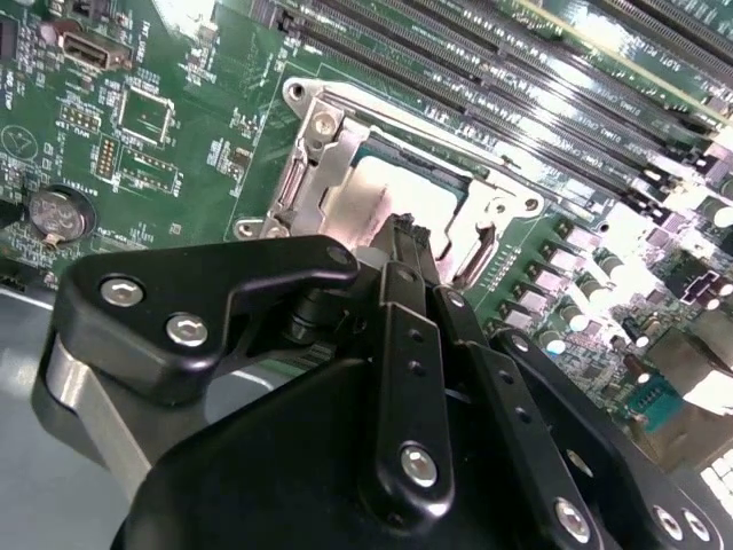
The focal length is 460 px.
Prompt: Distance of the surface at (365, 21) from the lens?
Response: Roughly 13.8 cm.

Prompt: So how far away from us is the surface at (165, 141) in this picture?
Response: Roughly 16.0 cm.

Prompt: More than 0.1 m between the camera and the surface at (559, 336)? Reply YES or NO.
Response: YES.

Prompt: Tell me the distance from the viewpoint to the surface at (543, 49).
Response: Roughly 14.3 cm.

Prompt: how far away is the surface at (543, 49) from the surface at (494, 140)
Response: Roughly 3.1 cm.

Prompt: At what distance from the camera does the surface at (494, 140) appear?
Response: Roughly 15.8 cm.

